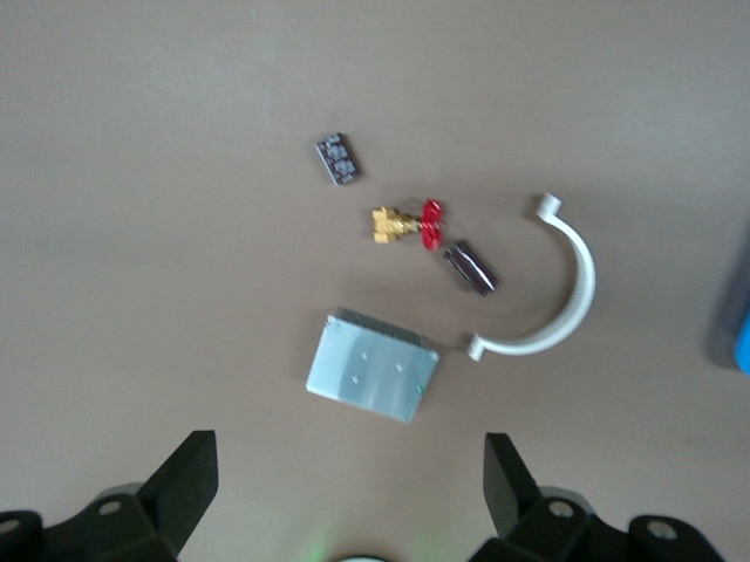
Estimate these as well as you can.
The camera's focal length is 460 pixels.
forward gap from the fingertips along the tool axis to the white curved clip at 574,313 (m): 0.337
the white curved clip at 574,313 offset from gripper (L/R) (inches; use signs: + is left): -8.9
